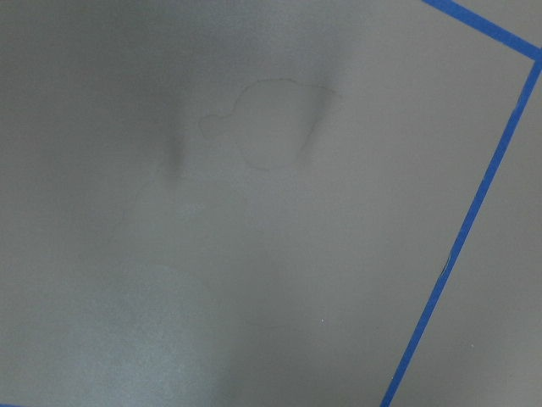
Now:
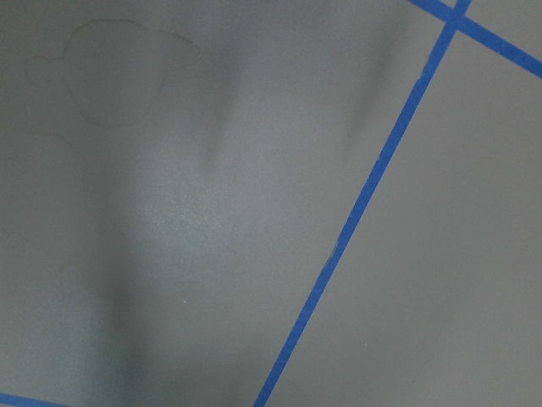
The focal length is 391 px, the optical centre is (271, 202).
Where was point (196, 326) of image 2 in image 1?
[331, 342]
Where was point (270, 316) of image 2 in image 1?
[393, 327]
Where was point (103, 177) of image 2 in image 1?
[259, 215]
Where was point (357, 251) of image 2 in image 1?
[466, 261]
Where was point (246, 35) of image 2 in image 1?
[379, 83]
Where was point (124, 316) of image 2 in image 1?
[271, 339]
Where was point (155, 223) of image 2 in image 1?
[300, 251]
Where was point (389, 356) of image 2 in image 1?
[492, 354]
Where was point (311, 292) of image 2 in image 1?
[428, 301]
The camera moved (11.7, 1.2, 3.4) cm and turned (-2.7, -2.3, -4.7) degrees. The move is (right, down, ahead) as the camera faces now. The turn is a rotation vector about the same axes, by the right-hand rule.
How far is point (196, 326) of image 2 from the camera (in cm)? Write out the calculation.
In image 1: (331, 342)
Lens distortion: small
With the camera's turn undone = (331, 342) rotated by (2.7, 2.3, 4.7) degrees = (335, 327)
Shift in x = 335 - 196 = 139 px
Pixels from centre = 335 - 271 = 64 px
Depth = (focal length * move right - pixels from centre * move ahead) / shift = (391 * 11.7 - 64 * 3.4) / 139 = (4574.7 - 217.6) / 139 = 4357.1 / 139 = 31.3 cm
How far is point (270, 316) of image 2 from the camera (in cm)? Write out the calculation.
In image 1: (393, 327)
Lens distortion: small
With the camera's turn undone = (393, 327) rotated by (2.7, 2.3, 4.7) degrees = (399, 319)
Shift in x = 399 - 270 = 129 px
Pixels from centre = 399 - 271 = 128 px
Depth = (focal length * move right - pixels from centre * move ahead) / shift = (391 * 11.7 - 128 * 3.4) / 129 = (4574.7 - 435.2) / 129 = 4139.5 / 129 = 32.1 cm
